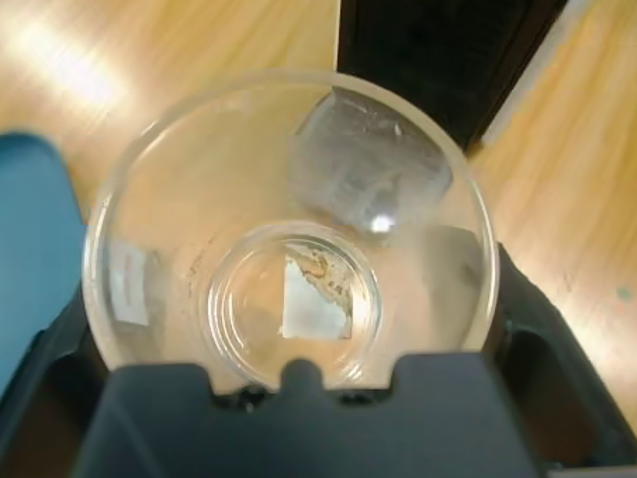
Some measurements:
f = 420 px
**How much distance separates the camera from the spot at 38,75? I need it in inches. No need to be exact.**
Looks like 11 inches.

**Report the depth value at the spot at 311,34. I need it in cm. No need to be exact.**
I'd say 30 centimeters.

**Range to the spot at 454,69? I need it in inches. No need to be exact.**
It's about 8 inches away.

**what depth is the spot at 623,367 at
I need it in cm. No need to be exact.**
It's about 23 centimeters away.

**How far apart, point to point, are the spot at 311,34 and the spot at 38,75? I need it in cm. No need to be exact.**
Looks like 19 centimeters.

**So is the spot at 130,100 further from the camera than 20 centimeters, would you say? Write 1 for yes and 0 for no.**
1

